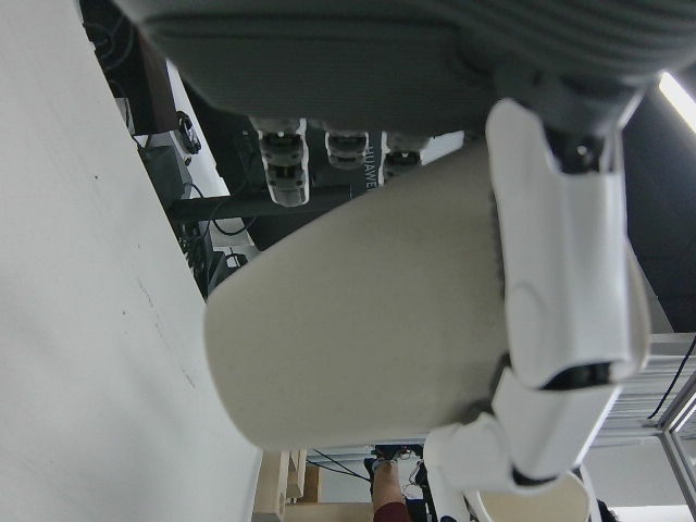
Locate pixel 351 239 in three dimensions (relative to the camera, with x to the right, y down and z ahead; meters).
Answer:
(0.000, -0.004, 0.117)

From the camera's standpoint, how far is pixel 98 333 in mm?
530

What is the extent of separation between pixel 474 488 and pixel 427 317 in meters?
0.039

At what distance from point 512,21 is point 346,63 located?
0.027 m

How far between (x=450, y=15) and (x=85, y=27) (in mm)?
662

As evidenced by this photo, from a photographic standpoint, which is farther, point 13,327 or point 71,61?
point 71,61

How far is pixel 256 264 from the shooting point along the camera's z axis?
0.430 feet

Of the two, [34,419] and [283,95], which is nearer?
[283,95]

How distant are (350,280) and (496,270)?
0.105 ft

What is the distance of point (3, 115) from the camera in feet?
1.345

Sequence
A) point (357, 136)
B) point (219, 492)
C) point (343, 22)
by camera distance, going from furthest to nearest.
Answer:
point (219, 492), point (357, 136), point (343, 22)

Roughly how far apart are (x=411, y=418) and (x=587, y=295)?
0.177ft

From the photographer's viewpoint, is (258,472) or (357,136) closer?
(357,136)

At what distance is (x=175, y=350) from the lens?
71.9cm

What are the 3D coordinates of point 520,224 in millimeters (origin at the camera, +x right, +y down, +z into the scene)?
(27, -5, 80)

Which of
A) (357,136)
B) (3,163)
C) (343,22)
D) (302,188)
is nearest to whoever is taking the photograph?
(343,22)

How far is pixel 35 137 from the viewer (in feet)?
1.467

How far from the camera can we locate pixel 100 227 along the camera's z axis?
54.3 cm

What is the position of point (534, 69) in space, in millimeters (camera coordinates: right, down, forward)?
(26, -26, 69)

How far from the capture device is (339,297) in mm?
115

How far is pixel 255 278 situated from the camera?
0.127 meters

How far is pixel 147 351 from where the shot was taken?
637 mm

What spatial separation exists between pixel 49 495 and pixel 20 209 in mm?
253
